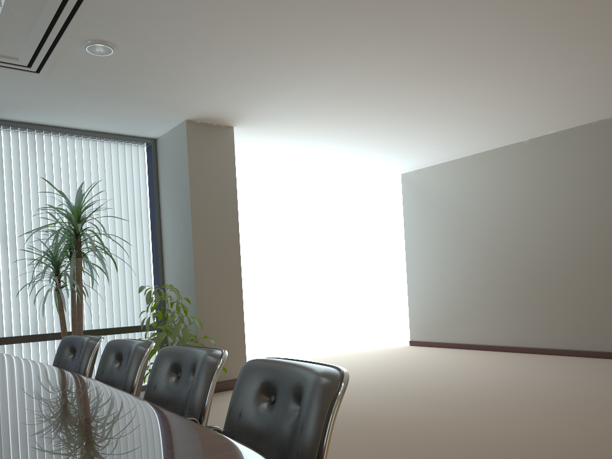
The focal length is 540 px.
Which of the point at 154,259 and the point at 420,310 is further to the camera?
the point at 420,310

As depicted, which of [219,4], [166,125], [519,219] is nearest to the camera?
[219,4]

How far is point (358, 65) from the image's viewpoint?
4.97m

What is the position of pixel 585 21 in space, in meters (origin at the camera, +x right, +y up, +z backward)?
(2.15, 1.58, -4.40)

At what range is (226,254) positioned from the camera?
6.26 m

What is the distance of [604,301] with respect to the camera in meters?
6.93

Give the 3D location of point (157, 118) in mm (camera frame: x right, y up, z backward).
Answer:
(-1612, 1190, -6085)

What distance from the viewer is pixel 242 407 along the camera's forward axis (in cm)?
191

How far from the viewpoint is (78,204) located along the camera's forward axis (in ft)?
17.1

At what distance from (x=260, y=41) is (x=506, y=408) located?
11.8 ft

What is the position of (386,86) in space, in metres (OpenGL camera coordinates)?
(0.79, 1.39, -5.53)

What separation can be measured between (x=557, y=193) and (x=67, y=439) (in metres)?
7.42

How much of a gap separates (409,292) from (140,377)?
7.16m

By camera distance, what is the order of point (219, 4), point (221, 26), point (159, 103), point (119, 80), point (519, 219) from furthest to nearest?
1. point (519, 219)
2. point (159, 103)
3. point (119, 80)
4. point (221, 26)
5. point (219, 4)

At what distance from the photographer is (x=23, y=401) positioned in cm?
195

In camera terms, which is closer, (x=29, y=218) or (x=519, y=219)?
(x=29, y=218)

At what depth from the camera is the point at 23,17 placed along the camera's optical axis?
12.6ft

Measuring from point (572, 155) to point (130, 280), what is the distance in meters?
5.92

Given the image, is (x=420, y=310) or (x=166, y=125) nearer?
(x=166, y=125)

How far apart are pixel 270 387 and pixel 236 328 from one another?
4415mm

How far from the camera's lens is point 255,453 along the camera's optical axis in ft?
3.83

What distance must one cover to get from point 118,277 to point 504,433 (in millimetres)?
4615

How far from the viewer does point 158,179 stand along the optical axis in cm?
678
